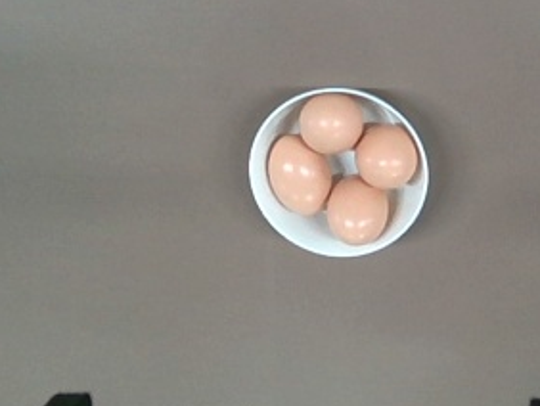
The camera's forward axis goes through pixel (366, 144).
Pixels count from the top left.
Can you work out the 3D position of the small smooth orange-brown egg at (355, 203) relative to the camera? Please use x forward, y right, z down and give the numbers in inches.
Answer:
[19.4, -0.3, 1.5]
